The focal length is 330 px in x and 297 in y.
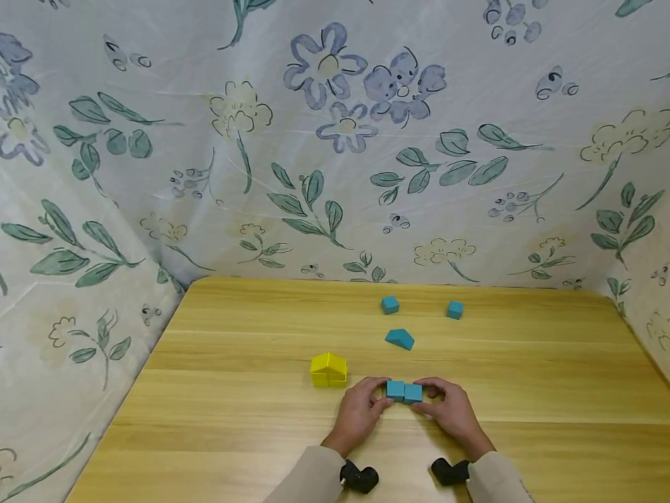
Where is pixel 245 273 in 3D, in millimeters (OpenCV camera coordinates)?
(-205, 55, 787)

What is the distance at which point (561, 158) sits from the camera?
1.677ft

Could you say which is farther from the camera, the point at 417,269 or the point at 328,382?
the point at 417,269

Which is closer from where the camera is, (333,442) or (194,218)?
(333,442)

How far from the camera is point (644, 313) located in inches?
23.00

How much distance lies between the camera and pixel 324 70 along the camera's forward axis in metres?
0.453

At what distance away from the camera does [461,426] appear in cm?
46.9

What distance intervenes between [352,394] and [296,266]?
0.338m

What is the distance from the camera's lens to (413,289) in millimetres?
758

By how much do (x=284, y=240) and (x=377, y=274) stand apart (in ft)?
0.763

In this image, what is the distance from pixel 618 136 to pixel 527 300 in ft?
1.352

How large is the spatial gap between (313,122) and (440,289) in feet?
1.627

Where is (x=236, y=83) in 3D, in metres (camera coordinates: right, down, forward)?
(-0.141, -0.271, 0.494)

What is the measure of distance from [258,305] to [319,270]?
156mm

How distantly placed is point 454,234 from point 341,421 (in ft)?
1.415

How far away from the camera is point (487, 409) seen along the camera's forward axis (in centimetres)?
53.4

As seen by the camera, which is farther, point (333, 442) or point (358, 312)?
point (358, 312)

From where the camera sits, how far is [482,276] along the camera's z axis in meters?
0.741

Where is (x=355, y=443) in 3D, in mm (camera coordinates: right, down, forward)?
(31, 316, 486)

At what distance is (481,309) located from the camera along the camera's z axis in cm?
70.3

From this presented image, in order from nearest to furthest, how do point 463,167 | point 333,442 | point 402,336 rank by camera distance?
point 333,442
point 463,167
point 402,336

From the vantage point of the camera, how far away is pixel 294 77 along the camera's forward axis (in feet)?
1.509

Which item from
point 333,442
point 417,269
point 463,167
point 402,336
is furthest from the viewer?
point 417,269
